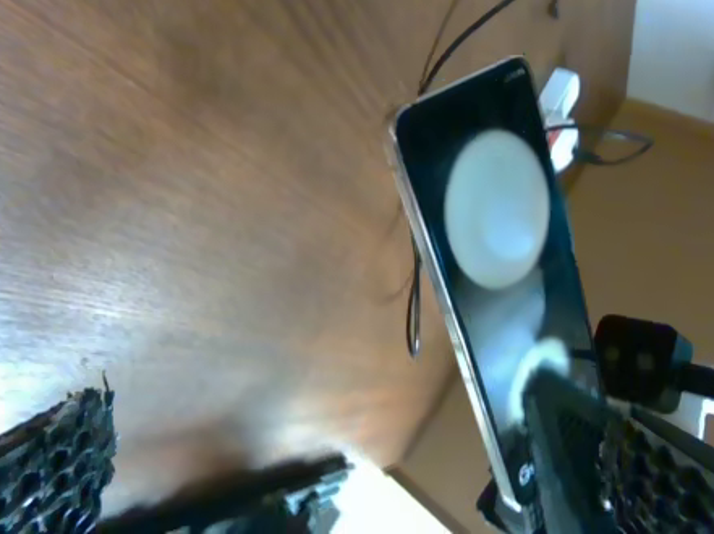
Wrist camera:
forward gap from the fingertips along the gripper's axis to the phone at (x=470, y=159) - 10.2 cm
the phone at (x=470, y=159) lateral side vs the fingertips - right
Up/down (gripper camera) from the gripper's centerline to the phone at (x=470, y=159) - up
